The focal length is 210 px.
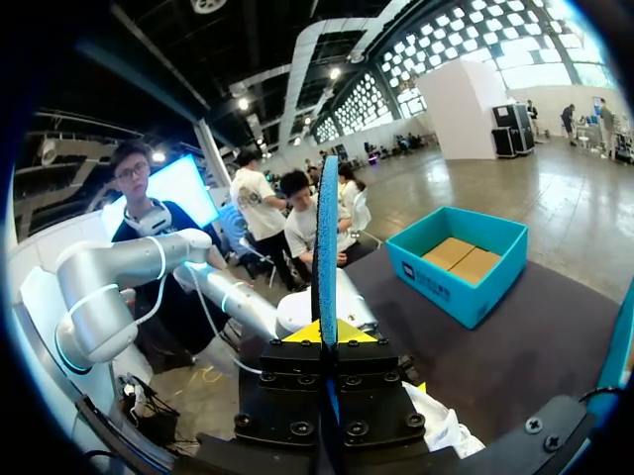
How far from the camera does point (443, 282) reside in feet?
1.433

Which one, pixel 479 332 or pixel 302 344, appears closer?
pixel 302 344

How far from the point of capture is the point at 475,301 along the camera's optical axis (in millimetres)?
351

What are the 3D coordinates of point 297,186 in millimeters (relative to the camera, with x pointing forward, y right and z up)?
(1364, -227, 384)

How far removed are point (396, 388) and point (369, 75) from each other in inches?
317.96

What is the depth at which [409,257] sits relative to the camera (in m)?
0.558

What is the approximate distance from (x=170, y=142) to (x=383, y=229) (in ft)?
22.092

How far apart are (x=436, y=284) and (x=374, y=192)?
15.769 feet

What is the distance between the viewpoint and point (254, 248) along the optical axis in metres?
2.661

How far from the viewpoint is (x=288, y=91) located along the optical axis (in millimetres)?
5170

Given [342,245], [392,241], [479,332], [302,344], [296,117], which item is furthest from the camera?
[296,117]

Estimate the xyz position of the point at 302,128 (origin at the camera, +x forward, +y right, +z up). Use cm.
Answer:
(663.5, -102.8, 413.7)

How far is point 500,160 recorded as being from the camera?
3.611 meters

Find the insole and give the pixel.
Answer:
(329, 247)

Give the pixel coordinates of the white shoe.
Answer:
(436,427)

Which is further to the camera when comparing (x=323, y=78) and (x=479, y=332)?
(x=323, y=78)

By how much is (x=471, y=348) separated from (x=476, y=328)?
0.061 m

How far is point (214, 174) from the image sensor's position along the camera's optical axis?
18.687 feet

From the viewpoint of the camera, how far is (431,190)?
367.3cm
